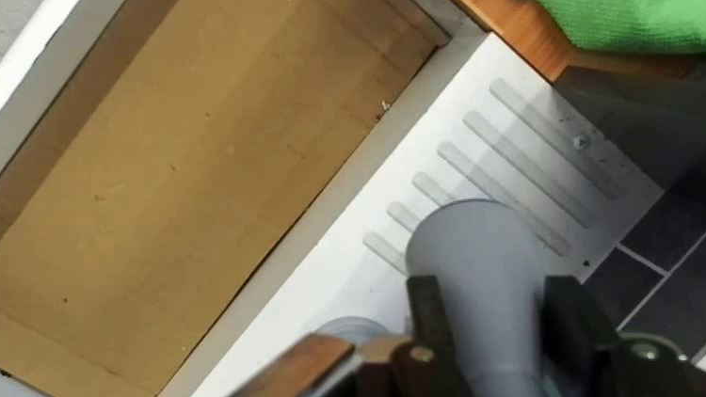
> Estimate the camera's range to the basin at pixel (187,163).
~15.8 inches
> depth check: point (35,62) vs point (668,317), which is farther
point (35,62)
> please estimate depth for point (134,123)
~15.5 inches
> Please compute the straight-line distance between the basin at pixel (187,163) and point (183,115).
~1.1 inches
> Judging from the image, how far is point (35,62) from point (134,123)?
~3.2 inches
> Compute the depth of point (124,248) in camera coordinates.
~15.9 inches
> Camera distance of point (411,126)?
~12.5 inches
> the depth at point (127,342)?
~16.3 inches
